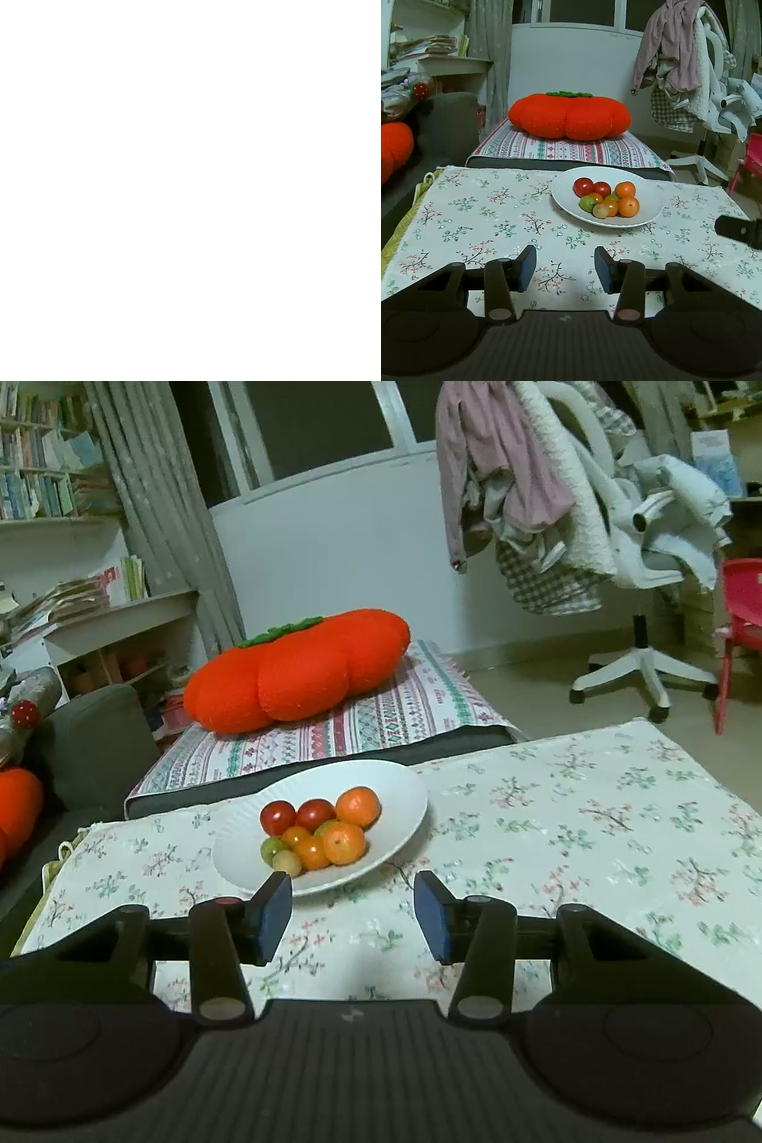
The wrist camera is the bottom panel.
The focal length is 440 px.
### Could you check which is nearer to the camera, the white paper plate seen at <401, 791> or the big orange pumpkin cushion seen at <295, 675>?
the white paper plate

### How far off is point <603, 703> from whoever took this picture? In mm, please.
~1326 millimeters

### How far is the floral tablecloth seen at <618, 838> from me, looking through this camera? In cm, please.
~33.0 centimeters

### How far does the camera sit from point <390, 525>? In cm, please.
~170.4 centimeters

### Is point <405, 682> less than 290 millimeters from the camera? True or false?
false

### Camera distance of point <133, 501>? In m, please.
~1.509 meters

